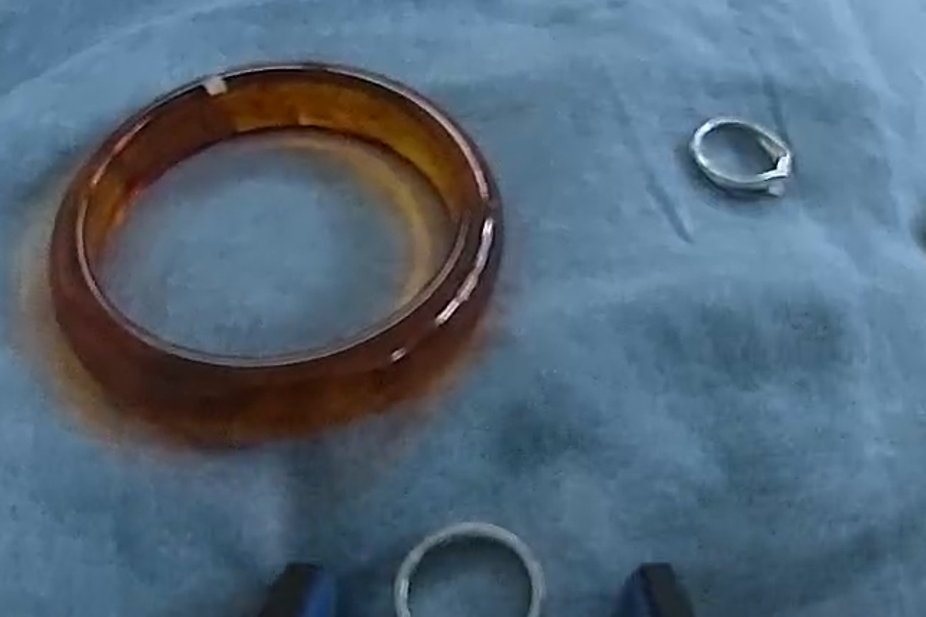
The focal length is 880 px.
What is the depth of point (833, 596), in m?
0.119
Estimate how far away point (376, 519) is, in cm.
11.8
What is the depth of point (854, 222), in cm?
16.0
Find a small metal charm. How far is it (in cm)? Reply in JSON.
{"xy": [768, 144], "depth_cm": 16.8}
